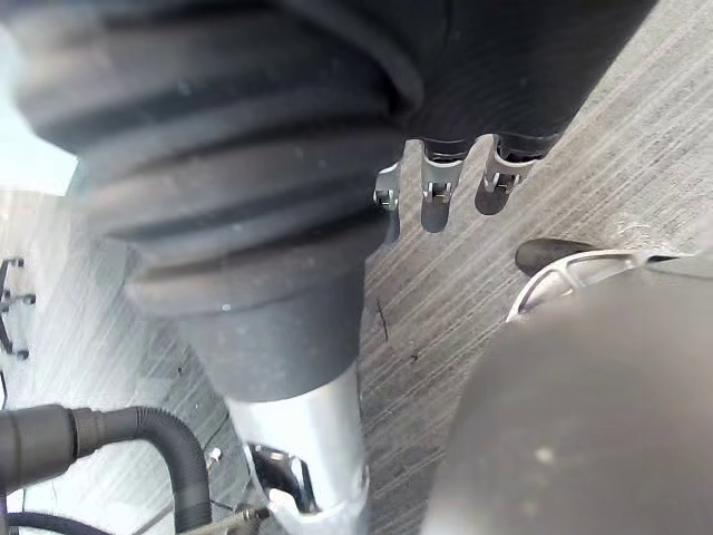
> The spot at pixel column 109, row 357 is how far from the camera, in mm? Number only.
1185
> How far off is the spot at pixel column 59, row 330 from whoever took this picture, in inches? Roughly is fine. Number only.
53
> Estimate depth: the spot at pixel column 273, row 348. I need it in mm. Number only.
70
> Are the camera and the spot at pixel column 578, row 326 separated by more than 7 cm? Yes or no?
Yes
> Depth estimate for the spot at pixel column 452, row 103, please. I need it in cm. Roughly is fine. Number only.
9
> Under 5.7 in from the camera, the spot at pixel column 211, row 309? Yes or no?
Yes
